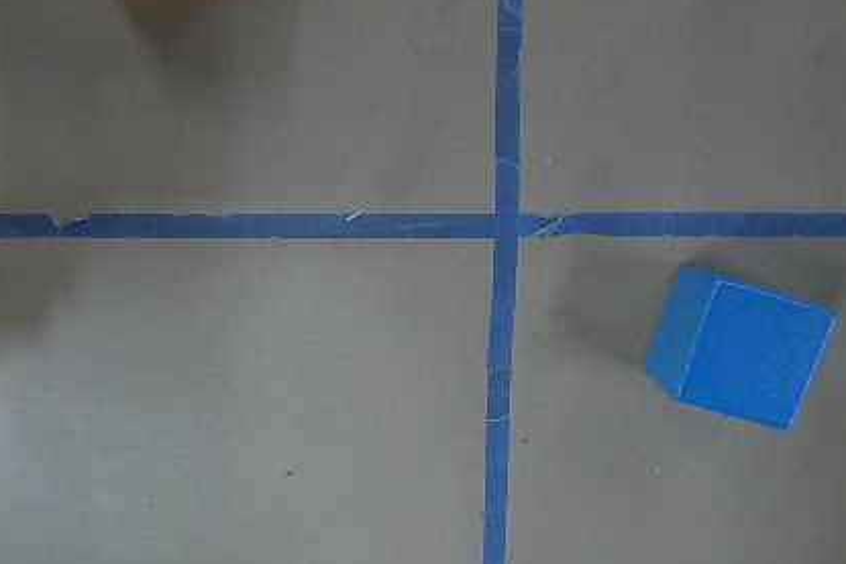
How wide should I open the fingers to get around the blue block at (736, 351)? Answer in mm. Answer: 63 mm
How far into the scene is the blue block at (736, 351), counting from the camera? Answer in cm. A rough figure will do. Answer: 36 cm
